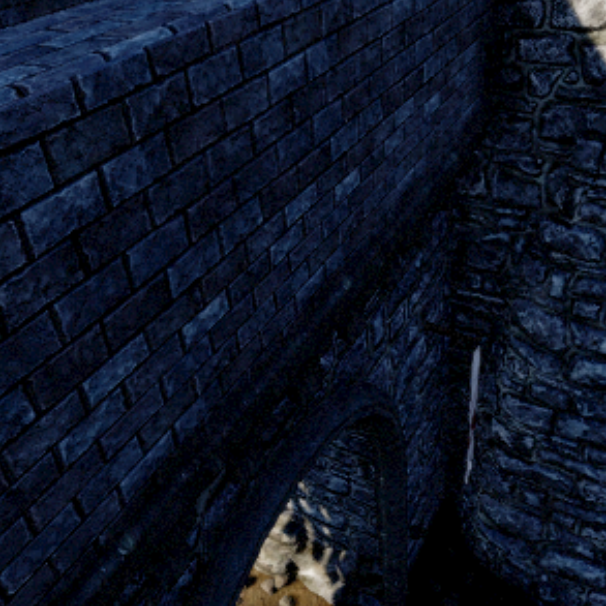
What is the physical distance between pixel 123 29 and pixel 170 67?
304 millimetres

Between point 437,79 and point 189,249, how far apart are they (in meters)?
3.94

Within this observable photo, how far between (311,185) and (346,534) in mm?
8436

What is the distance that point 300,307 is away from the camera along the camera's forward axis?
204 inches

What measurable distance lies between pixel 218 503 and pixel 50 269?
11.1 feet

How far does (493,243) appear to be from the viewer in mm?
9746

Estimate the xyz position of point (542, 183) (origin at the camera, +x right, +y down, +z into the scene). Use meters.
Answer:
(3.30, -1.66, 8.77)

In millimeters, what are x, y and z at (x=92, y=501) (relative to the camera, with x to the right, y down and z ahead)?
(-1095, 1026, 3665)

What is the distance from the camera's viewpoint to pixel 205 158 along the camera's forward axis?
371 centimetres

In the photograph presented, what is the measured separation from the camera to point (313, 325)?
5287mm

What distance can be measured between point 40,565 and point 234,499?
2732 mm

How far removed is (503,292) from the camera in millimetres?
10167

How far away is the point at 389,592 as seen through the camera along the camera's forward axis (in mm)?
11619

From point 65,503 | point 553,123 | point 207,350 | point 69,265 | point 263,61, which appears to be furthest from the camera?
point 553,123

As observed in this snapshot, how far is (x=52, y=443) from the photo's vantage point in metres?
3.31

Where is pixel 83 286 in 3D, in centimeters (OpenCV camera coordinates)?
(-102, -9, 320)

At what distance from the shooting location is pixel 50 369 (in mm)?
3164

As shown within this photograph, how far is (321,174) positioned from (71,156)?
2.33m

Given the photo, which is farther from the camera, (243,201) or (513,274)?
(513,274)

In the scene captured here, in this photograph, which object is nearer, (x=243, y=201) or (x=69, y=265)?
(x=69, y=265)

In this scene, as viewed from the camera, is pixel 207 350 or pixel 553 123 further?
pixel 553 123

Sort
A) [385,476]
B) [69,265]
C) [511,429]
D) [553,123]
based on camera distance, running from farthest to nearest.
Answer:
1. [511,429]
2. [385,476]
3. [553,123]
4. [69,265]

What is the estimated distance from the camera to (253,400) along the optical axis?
4742mm
